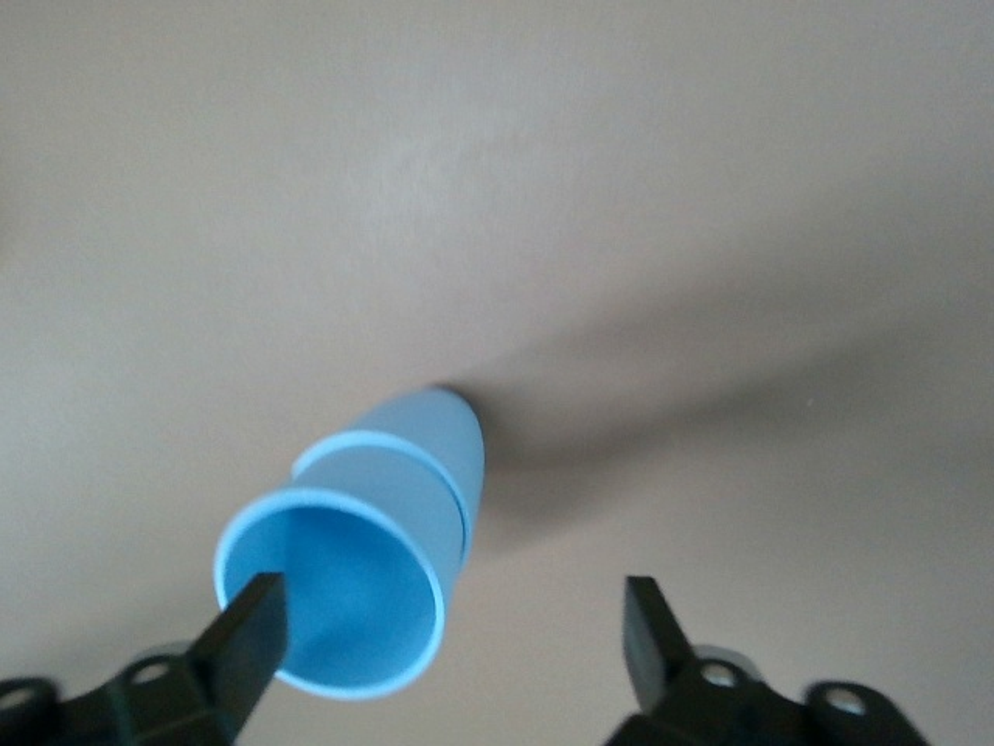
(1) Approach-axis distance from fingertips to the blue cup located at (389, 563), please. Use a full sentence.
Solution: Along the gripper's pointing direction, the blue cup located at (389, 563) lies ahead of the fingertips by 52 mm.
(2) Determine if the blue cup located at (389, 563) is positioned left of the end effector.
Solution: yes
